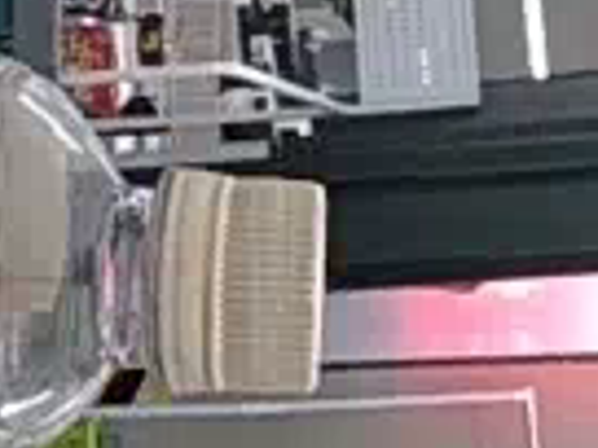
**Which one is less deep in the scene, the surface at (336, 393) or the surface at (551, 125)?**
the surface at (551, 125)

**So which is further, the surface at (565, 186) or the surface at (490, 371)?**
the surface at (490, 371)

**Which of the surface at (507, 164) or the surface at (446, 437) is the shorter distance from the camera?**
the surface at (507, 164)

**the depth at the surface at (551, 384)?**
around 222 centimetres

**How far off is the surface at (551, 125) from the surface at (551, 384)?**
around 84 centimetres

